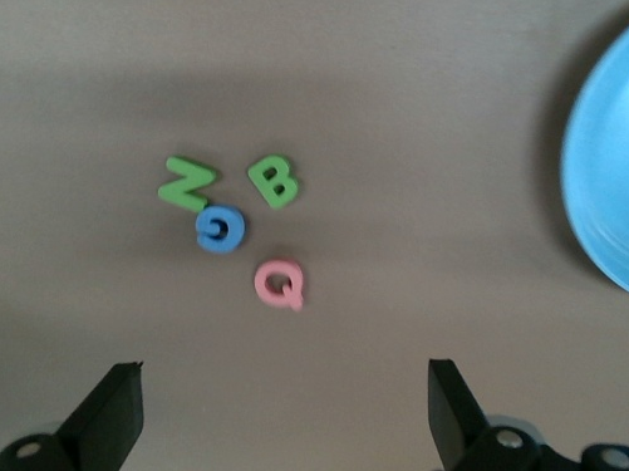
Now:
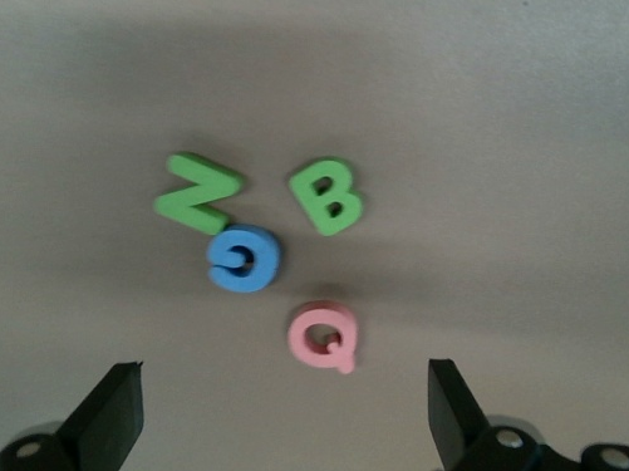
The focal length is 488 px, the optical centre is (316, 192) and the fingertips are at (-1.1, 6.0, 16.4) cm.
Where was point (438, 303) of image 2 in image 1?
[358, 253]
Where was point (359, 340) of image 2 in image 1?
[304, 284]
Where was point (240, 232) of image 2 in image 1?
[216, 209]
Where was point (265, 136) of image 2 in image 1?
[230, 142]
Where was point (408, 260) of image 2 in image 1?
[333, 223]
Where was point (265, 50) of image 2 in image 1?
[228, 86]
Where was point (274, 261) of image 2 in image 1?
[241, 229]
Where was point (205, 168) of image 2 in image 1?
[191, 166]
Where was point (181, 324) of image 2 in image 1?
[178, 279]
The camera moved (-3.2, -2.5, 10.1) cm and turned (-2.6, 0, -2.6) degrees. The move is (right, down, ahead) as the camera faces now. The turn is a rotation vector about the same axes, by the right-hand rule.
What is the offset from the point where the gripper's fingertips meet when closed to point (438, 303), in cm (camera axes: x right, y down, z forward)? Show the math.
Match in image 1: (358, 253)
Lens distortion: small
Corrected for the turn = (358, 253) rotated by (2.6, 0, 2.6) degrees = (356, 232)
Disparity in x = 356 - 438 = -82 px
Pixels from centre = 356 - 316 = 40 px
Depth = (focal length * move right - pixels from centre * move ahead) / disparity = (488 * (-3.2) - 40 * 10.1) / (-82) = (-1561.6 - 404) / (-82) = -1965.6 / (-82) = 24.0 cm
Right of the camera = (x - centre x) * depth / focal length = (438 - 316) * 24.0 / 488 = 6.0 cm
Down from the camera = (y - centre y) * depth / focal length = (303 - 192) * 24.0 / 488 = 5.5 cm
From the fingertips = (right, down, depth) - fingertips = (6.0, 5.5, 24.0) - (-1.1, 6.0, 16.4) = (7.1, -0.5, 7.6) cm
Between the fingers? no
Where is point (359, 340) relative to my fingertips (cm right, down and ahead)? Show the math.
Match in image 1: (304, 284)
Lens distortion: small
Corrected for the turn = (304, 284) rotated by (2.6, 0, 2.6) degrees = (300, 261)
Disparity in y = 261 - 340 = -79 px
Pixels from centre = 261 - 192 = 69 px
Depth = (focal length * move down - pixels from centre * move ahead) / disparity = (488 * (-2.5) - 69 * 10.1) / (-79) = (-1220 - 696.9) / (-79) = -1916.9 / (-79) = 24.3 cm
Right of the camera = (x - centre x) * depth / focal length = (359 - 316) * 24.3 / 488 = 2.1 cm
Down from the camera = (y - centre y) * depth / focal length = (340 - 192) * 24.3 / 488 = 7.4 cm
From the fingertips = (right, down, depth) - fingertips = (2.1, 7.4, 24.3) - (-1.1, 6.0, 16.4) = (3.2, 1.4, 7.9) cm
Between the fingers? no
